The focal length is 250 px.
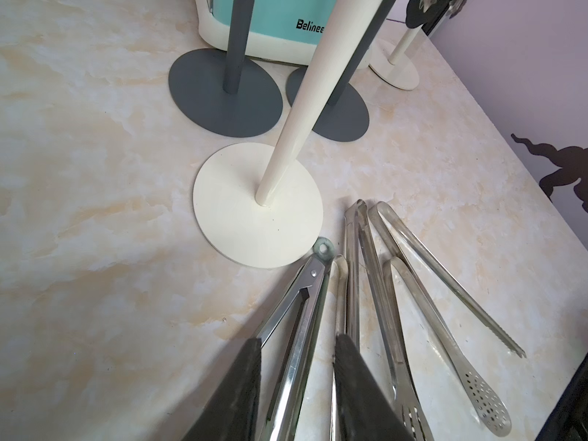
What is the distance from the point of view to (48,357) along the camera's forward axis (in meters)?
0.16

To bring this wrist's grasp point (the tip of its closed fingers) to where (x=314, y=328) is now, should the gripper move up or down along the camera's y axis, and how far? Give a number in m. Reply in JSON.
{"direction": "down", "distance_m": 0.043}

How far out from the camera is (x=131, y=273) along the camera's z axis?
0.642 ft

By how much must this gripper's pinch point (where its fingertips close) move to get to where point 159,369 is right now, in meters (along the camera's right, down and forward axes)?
(-0.097, 0.053, 0.083)

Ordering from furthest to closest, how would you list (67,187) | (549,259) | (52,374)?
1. (549,259)
2. (67,187)
3. (52,374)

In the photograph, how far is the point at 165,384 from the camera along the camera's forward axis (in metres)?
0.18

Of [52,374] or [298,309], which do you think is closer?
[52,374]

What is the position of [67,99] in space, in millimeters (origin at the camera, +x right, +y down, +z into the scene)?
(-214, -107, 229)

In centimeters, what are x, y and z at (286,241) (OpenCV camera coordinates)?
(-0.8, 2.0, 25.3)

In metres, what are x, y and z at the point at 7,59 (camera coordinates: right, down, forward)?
(-0.265, -0.139, 0.222)

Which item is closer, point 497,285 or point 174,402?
point 174,402

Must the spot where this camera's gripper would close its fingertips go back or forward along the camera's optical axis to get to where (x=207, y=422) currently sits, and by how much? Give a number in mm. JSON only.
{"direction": "back", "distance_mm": 40}

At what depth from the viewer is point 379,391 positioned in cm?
6.9

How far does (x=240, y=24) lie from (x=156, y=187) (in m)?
0.17

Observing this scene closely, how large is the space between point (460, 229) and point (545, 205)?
0.982ft

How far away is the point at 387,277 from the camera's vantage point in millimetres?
278

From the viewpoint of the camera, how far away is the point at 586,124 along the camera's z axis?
49.7 centimetres

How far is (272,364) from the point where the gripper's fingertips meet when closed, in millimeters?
130

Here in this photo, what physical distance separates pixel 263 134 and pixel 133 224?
17.0 cm

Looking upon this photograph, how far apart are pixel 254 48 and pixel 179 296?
0.30 metres

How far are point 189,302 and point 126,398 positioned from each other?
65mm

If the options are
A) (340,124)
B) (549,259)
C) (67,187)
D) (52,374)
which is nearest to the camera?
(52,374)

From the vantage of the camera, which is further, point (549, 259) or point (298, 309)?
point (549, 259)

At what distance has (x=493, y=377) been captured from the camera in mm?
283

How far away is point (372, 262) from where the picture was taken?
27.1 cm

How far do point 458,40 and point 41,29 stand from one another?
84.9 centimetres

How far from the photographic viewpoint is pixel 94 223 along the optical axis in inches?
7.85
